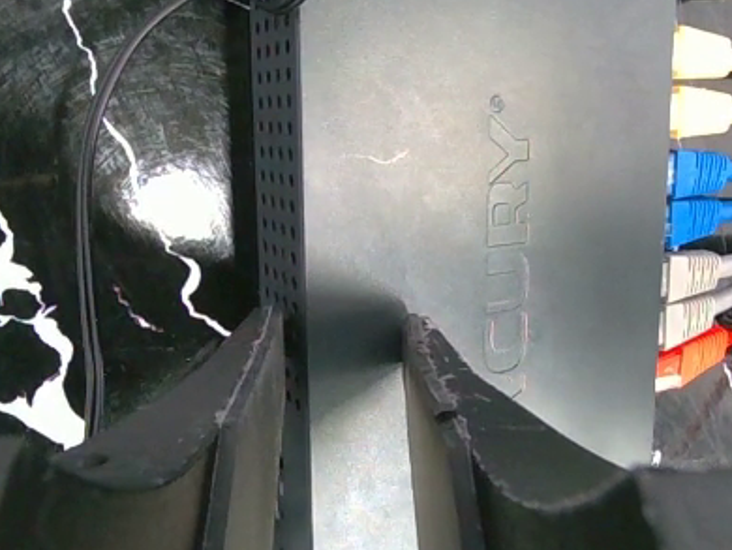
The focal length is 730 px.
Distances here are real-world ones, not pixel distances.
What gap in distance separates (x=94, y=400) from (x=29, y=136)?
54 mm

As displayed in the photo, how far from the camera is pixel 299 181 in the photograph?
0.444 feet

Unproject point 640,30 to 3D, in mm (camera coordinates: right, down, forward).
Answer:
(64, -57, 167)

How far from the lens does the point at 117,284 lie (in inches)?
5.79

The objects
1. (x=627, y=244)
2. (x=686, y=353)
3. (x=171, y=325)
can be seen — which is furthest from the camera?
(x=686, y=353)

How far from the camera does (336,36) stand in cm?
13.2

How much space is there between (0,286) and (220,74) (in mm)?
60

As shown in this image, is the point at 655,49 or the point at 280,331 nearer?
the point at 280,331

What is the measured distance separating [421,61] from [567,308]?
2.72 inches

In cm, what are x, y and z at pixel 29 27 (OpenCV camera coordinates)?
(-6.2, -4.5, 13.1)

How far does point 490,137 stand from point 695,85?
0.320 ft

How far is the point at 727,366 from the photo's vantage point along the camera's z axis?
0.248 meters

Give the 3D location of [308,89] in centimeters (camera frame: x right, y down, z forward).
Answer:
(-1.0, -3.4, 13.1)

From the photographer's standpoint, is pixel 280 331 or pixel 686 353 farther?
pixel 686 353

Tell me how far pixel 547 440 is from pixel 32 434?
0.345 ft

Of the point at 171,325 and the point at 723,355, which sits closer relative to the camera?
the point at 171,325

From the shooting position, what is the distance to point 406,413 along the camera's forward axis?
6.13 inches

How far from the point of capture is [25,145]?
13.4 cm

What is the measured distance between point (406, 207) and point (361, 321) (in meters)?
0.024

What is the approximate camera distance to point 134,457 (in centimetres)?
7.7

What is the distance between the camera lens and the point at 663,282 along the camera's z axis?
0.198 metres

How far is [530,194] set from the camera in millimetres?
161

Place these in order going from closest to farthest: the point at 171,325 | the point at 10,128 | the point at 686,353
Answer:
the point at 10,128, the point at 171,325, the point at 686,353
